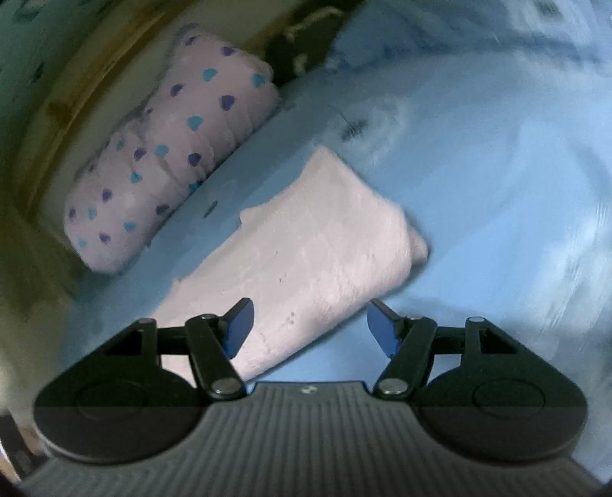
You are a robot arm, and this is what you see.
How far away from the viewer does pixel [539, 143] sit in inches?
Around 6.5 inches.

Estimate the depth separation of pixel [348, 132] relative to pixel [321, 432]. Give it in inches.
Around 13.4 inches.

Please give distance of pixel [153, 443] from pixel [539, 143]. Give it in inches.
Around 10.9 inches.

